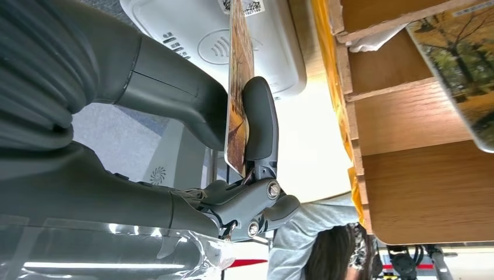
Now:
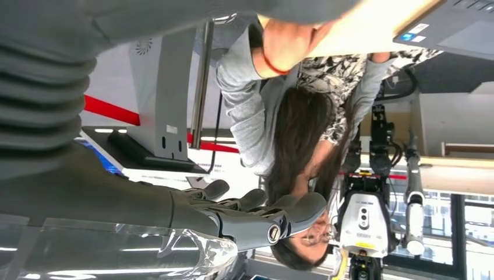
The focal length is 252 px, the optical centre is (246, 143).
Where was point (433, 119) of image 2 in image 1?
hidden
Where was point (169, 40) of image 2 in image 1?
[182, 170]
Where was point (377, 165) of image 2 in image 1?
[401, 266]
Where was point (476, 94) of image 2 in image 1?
hidden
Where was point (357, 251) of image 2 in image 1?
out of view
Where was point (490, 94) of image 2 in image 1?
hidden
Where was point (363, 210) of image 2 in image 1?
out of view
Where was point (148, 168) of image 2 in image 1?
out of view
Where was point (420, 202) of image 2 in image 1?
out of view
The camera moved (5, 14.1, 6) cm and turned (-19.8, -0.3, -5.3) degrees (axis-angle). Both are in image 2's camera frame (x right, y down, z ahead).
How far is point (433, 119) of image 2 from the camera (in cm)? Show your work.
Match in image 1: hidden, so can't triangulate
Depth ≈ 266.7 cm
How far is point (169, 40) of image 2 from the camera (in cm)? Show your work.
Match in image 1: (182, 170)
Lens distortion: small
Corrected for the turn = (182, 170) rotated by (19.8, 0.3, 5.3) degrees = (184, 76)
Parallax in y = 76 − 40 = 36 px
Pixels from centre = 76 − 143 = -67 px
Depth = (focal length × move down − pixels from centre × move ahead) / parallax = (252 × 14.1 − (-67) × 6) / 36 = (3553.2 − (-402)) / 36 = 3955.2 / 36 = 109.9 cm
